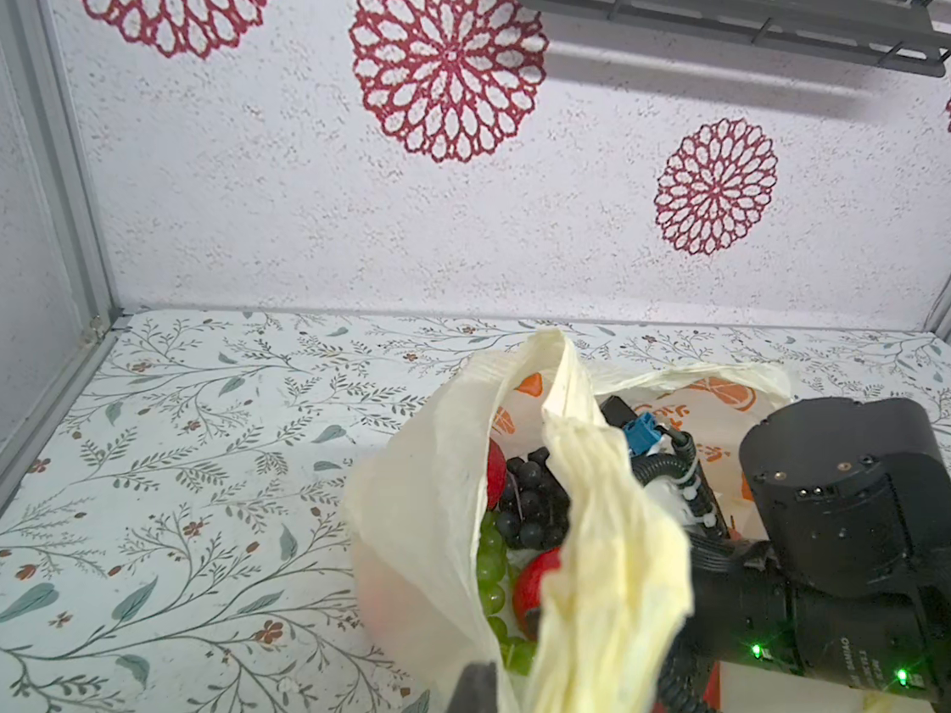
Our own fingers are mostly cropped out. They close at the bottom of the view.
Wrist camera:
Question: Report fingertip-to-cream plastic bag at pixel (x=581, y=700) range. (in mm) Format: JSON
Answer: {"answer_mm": 23}

